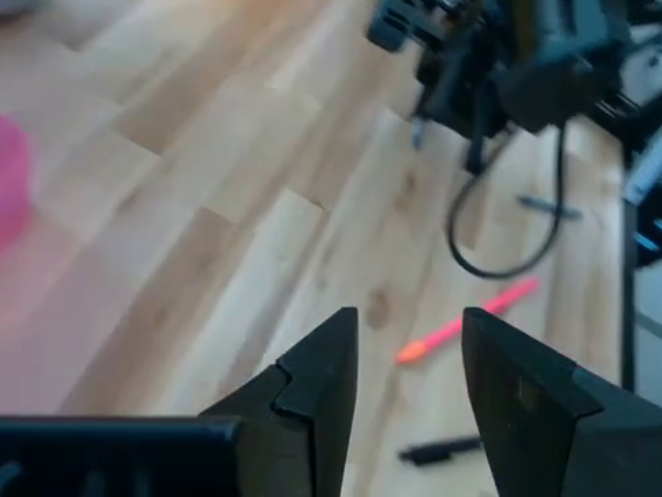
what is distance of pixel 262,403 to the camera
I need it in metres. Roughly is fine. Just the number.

0.06

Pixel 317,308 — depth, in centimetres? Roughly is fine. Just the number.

33

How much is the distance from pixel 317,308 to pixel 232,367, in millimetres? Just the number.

73

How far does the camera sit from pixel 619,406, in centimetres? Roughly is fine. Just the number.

6

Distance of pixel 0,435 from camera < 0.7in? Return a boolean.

False

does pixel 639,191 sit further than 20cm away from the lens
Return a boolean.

True

